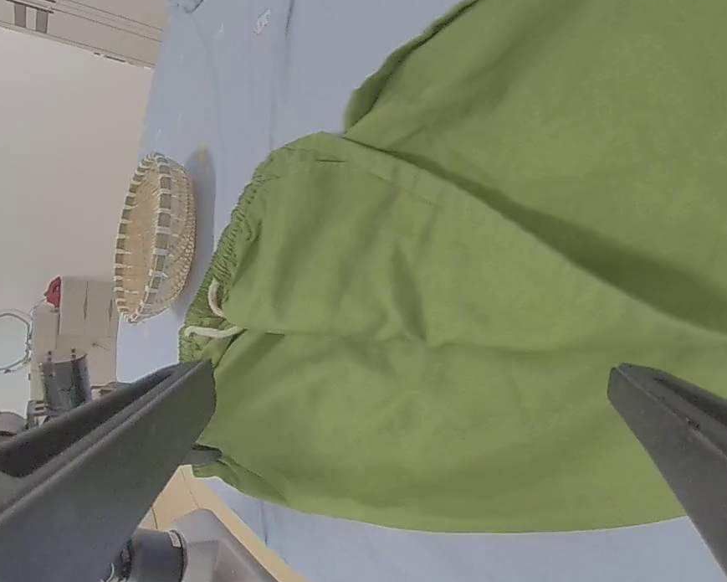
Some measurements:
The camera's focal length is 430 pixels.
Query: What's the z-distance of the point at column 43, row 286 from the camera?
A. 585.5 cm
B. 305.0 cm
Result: B.
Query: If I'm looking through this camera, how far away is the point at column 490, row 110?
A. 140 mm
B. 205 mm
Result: B.
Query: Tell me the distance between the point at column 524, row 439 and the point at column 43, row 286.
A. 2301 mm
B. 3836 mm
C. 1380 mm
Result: B.
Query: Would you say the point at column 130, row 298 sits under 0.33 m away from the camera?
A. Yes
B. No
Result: B.
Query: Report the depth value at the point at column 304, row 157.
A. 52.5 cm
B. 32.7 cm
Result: B.
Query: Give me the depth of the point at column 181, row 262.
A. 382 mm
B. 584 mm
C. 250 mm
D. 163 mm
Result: B.
